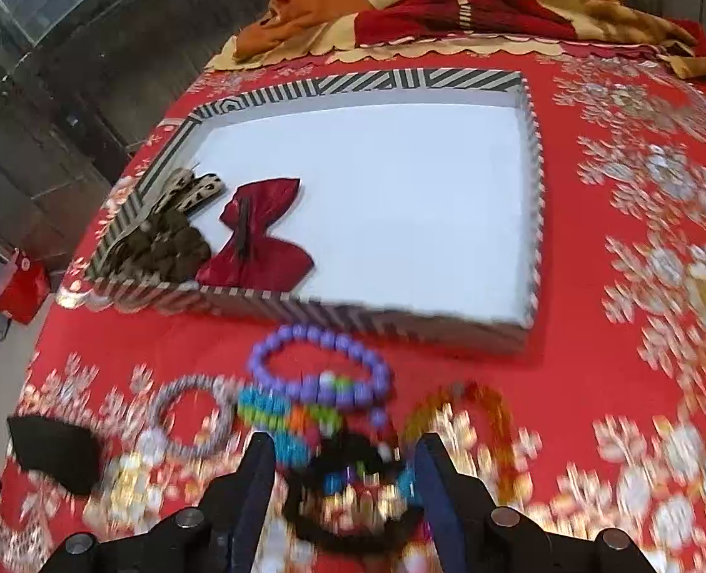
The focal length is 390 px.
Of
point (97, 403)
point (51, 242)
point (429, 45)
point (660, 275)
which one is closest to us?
point (660, 275)

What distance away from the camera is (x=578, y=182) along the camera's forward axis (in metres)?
0.234

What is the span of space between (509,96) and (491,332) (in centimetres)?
22.5

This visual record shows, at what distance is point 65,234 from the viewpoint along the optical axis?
4.971ft

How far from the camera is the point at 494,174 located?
0.816 ft

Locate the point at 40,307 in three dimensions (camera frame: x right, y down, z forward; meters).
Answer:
(-1.943, 0.042, 1.829)

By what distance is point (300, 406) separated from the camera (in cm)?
18.0

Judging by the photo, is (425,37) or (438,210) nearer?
(438,210)

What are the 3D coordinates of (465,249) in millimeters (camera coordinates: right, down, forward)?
(66, -23, 222)

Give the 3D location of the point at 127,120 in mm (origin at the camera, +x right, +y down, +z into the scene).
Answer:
(-665, -534, 948)

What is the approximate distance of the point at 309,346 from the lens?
0.216 m

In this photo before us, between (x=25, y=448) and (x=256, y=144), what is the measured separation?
13.34 inches

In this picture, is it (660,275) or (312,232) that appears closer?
(660,275)

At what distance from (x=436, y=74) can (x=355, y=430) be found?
281 mm

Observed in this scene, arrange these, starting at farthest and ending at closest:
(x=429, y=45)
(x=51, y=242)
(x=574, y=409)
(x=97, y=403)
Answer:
1. (x=51, y=242)
2. (x=429, y=45)
3. (x=97, y=403)
4. (x=574, y=409)

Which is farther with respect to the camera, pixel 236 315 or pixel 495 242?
pixel 236 315

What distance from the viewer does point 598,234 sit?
0.685ft

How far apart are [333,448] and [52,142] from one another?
132.9 cm

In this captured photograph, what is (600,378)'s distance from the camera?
0.164 metres

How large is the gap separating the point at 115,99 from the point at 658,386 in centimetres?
126.5

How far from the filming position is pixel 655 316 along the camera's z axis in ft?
0.562

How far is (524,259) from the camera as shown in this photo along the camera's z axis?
20.4cm

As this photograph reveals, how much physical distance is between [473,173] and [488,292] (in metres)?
0.097
